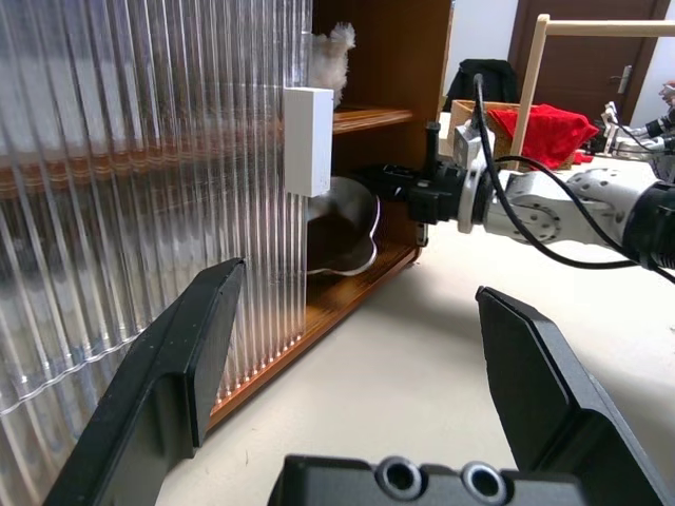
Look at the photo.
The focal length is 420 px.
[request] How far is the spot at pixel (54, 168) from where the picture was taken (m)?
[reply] roughly 0.138 m
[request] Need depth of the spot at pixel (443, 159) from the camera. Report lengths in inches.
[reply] roughly 15.3 in
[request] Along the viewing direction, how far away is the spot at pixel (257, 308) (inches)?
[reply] roughly 9.9 in
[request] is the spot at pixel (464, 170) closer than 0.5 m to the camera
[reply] yes
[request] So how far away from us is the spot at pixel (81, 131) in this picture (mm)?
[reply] roughly 142 mm
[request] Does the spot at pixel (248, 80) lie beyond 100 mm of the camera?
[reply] yes
